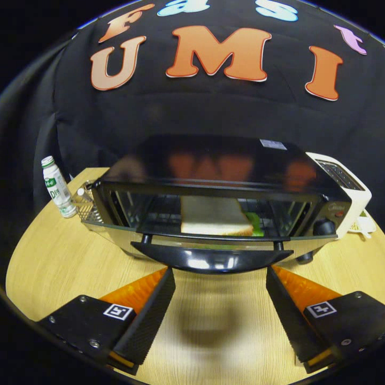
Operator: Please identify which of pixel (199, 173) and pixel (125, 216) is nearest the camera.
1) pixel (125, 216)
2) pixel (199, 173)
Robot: 2
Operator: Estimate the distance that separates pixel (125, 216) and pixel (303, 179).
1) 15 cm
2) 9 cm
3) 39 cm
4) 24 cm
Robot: 4
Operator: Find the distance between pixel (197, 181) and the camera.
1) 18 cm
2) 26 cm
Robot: 1
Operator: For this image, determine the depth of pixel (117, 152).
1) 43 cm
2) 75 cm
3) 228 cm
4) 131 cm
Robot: 2
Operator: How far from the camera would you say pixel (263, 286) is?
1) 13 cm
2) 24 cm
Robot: 2
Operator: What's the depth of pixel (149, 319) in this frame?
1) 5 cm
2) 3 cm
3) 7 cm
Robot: 3
